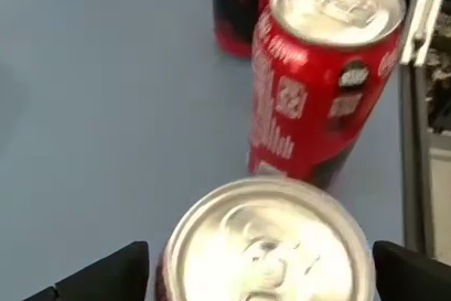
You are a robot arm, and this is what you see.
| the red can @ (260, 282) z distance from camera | 3.6 inches |
